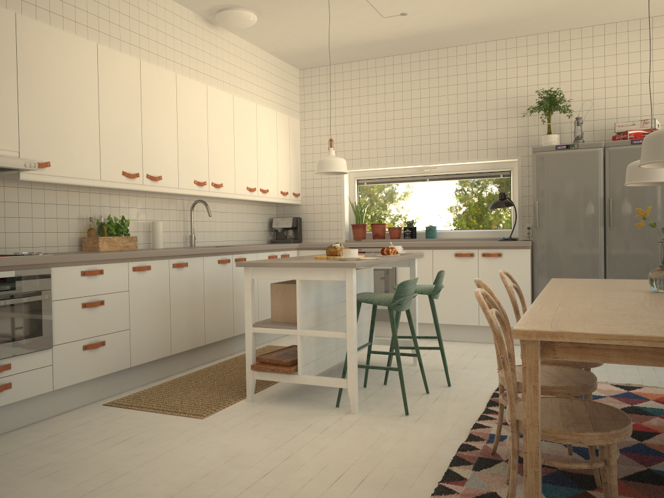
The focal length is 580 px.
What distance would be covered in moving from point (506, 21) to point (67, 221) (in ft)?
13.2

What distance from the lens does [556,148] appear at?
4968 mm

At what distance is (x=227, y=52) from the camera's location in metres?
5.25

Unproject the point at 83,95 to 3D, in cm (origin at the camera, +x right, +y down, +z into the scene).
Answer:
(-161, -97, 374)

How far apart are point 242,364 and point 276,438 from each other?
1716mm

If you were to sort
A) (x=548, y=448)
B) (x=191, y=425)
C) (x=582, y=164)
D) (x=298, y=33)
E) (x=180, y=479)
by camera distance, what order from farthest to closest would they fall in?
(x=298, y=33) → (x=582, y=164) → (x=191, y=425) → (x=548, y=448) → (x=180, y=479)

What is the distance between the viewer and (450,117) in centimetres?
584

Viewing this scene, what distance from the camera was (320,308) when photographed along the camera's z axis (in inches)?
145

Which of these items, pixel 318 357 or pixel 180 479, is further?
pixel 318 357

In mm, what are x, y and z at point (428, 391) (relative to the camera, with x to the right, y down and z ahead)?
(614, 932, 3640)

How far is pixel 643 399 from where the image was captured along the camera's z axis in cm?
343

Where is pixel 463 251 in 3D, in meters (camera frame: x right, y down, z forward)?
(1.21, 0.07, 5.26)

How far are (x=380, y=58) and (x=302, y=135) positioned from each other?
1201 millimetres

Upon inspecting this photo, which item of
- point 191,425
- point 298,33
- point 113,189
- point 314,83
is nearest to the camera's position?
point 191,425

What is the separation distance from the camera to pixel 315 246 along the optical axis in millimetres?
5850

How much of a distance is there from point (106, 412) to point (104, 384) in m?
0.32

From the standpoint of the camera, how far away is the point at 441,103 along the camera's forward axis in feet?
19.3

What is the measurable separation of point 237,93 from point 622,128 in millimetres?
3410

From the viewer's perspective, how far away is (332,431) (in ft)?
9.79

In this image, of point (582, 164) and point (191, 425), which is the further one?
point (582, 164)

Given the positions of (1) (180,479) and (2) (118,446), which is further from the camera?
(2) (118,446)

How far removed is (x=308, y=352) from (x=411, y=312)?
1184 millimetres

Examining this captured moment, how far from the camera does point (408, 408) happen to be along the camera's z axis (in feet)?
11.0
